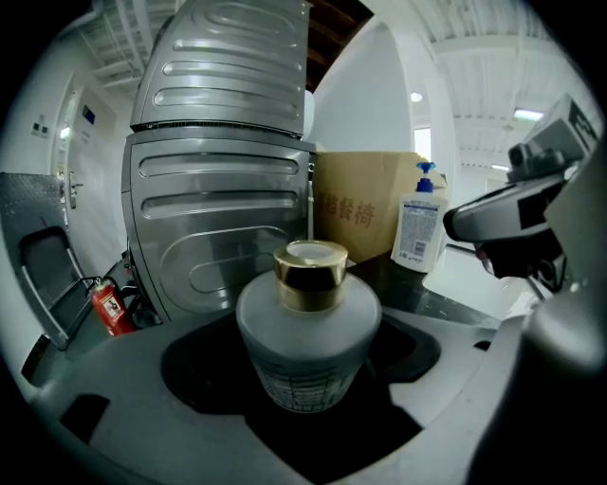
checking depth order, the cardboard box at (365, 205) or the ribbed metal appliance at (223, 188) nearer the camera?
It looks like the ribbed metal appliance is nearer.
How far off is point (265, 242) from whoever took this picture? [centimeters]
Around 40.7 cm.
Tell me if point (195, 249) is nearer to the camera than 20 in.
Yes.
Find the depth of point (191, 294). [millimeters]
Looks like 313 mm.
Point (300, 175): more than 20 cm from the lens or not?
Yes.
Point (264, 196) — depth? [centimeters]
37.1 cm.
